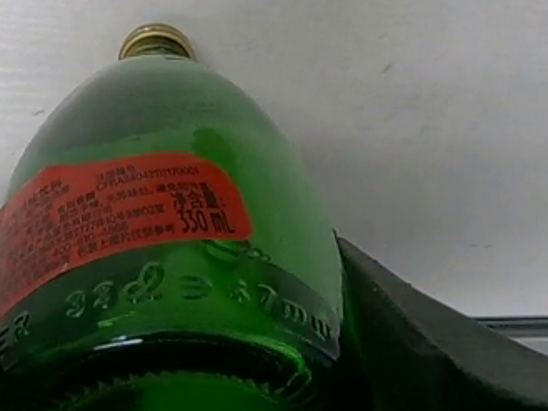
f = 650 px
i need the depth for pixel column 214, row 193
9.9 cm

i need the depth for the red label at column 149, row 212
9.4 cm

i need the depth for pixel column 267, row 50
26.3 cm

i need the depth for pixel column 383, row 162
28.5 cm

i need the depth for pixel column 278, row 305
8.6 cm

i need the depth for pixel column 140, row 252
8.7 cm

